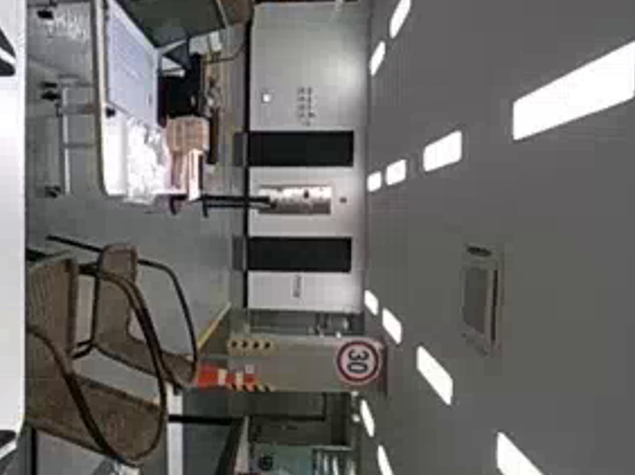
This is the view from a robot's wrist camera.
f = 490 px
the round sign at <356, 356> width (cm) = 42
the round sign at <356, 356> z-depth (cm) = 479
